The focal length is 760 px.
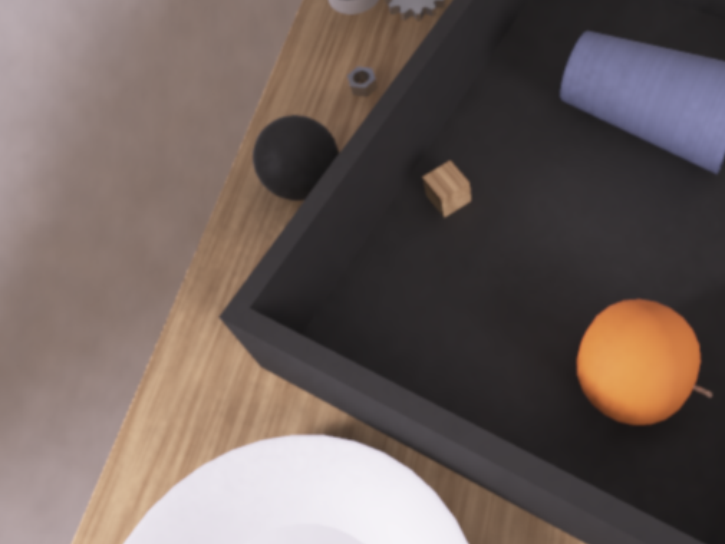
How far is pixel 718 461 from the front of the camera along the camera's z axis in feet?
1.304

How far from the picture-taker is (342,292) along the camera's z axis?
1.605 feet

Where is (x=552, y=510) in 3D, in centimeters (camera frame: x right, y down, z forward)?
(9.3, 11.8, 36.9)

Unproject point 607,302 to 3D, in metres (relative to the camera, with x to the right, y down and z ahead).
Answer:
(0.150, 0.019, 0.452)

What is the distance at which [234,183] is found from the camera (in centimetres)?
54.9

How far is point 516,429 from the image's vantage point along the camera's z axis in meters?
0.427

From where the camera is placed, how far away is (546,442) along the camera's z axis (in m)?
0.421

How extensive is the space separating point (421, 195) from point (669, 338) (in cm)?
20.3

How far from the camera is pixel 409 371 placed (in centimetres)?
45.6

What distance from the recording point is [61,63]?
32.63 inches

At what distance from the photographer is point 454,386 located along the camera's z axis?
44.6 centimetres

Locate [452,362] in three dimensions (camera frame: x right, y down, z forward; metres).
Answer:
(0.054, 0.054, 0.453)

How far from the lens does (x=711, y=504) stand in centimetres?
38.8

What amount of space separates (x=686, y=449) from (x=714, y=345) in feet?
0.217
